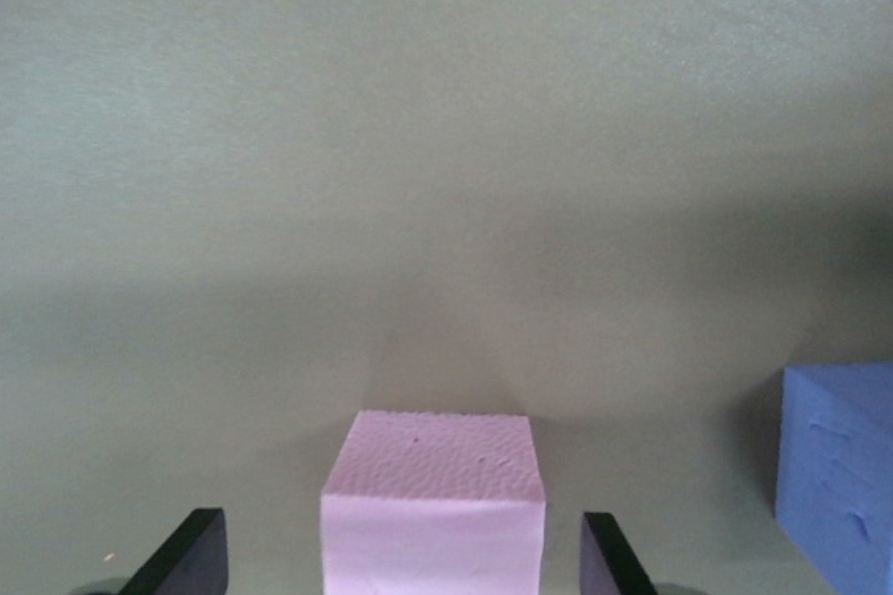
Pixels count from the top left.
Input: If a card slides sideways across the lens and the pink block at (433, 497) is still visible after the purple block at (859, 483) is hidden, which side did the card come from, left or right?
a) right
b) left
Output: a
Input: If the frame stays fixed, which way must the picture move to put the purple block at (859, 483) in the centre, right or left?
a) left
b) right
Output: a
